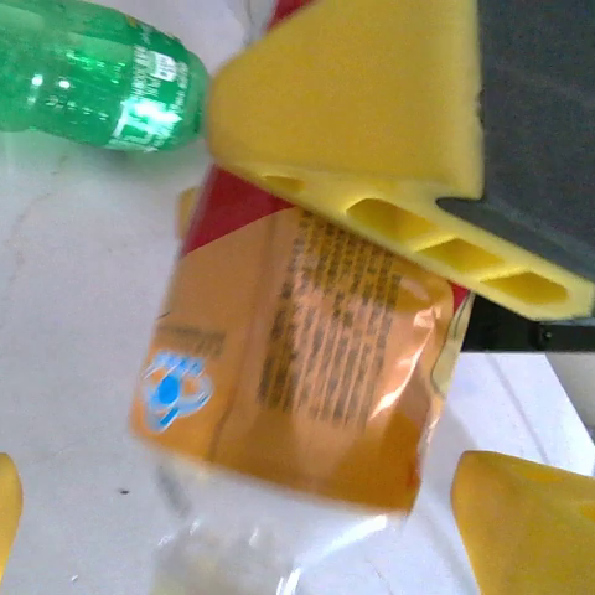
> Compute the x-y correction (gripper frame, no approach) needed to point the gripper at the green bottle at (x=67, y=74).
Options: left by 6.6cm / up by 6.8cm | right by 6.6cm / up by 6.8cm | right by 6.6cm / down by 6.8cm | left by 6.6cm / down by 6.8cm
left by 6.6cm / up by 6.8cm
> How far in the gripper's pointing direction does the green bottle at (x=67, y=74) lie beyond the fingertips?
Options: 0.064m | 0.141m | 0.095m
0.141m
